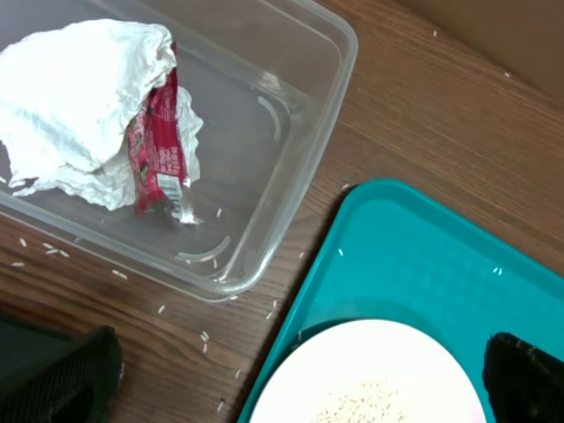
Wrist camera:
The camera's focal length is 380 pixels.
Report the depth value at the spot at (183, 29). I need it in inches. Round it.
about 13 in
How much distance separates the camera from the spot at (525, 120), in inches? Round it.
about 16 in
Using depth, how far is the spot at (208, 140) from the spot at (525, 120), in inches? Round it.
about 13 in
